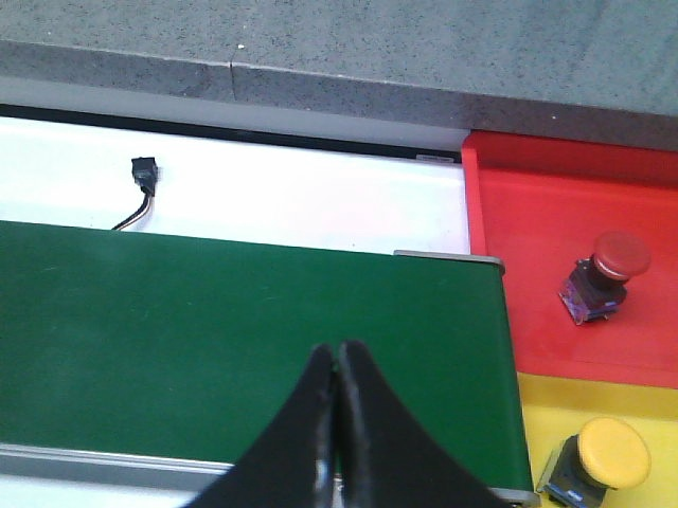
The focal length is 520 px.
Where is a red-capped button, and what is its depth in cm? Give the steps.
Location: (620, 253)
Opposite edges: (594, 255), (649, 255)
Span in pixels = 649 − 594 = 55 px
Physical span ≈ 3.7 cm
Depth = focal length × physical span / span in pixels = 520 × 3.7 / 55 = 35.0 cm
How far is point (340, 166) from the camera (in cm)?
51.8
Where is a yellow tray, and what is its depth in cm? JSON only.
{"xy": [558, 404], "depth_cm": 37.3}
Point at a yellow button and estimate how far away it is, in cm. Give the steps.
Location: (612, 450)
Opposite edges: (614, 419), (614, 488)
Span in pixels = 488 − 419 = 69 px
Physical span ≈ 3.6 cm
Depth = focal length × physical span / span in pixels = 520 × 3.6 / 69 = 27.1 cm
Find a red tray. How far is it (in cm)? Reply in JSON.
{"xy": [542, 196], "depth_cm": 50.4}
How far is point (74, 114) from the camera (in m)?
0.536
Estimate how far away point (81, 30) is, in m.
0.468
